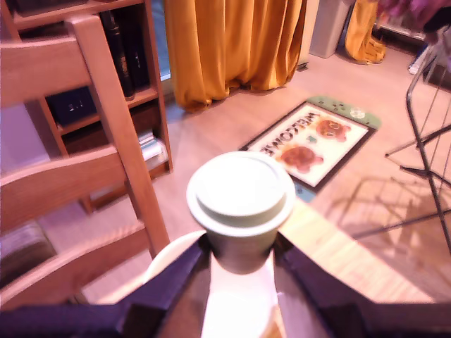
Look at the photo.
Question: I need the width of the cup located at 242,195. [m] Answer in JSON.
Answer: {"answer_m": 0.033}

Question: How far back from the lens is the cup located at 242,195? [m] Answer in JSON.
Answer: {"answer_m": 0.101}

